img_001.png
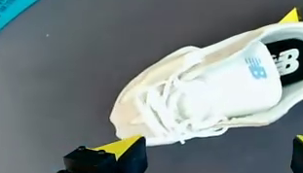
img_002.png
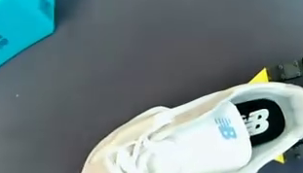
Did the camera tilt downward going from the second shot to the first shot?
yes

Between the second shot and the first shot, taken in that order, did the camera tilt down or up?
down

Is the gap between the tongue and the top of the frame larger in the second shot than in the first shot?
yes

